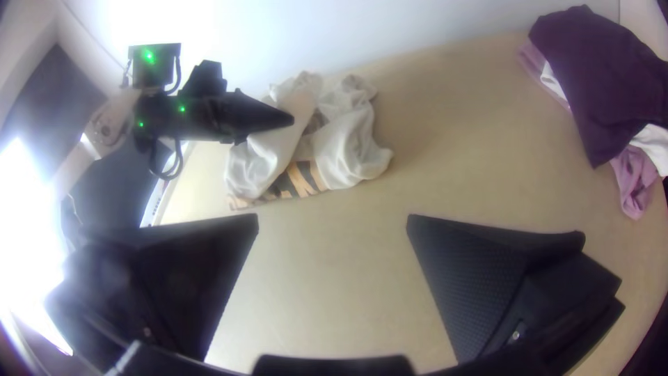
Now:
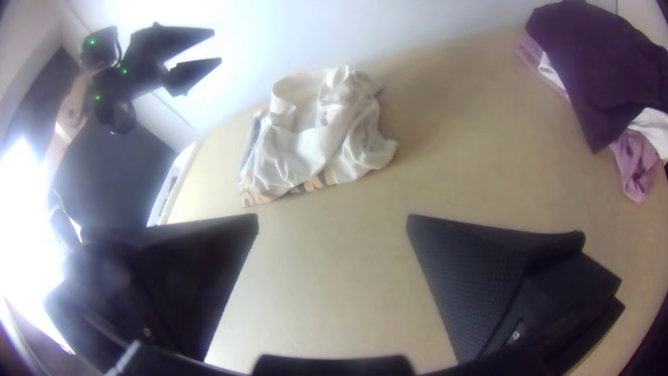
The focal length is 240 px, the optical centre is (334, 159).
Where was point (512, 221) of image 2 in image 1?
hidden
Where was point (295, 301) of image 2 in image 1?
[287, 309]
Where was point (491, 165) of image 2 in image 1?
[488, 176]
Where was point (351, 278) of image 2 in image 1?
[344, 289]
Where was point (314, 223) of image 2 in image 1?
[306, 232]
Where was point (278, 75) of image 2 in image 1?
[272, 75]
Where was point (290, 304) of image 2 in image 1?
[282, 313]
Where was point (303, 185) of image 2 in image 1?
[295, 190]
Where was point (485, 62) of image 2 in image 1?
[484, 68]
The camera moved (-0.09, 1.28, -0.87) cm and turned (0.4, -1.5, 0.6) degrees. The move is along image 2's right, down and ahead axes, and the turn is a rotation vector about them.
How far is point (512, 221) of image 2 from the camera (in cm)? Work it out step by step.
In image 1: hidden, so can't triangulate
Depth: about 19.4 cm
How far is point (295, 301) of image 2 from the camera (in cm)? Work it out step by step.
In image 1: (287, 309)
Lens distortion: too large to triangulate
Depth: about 28.0 cm
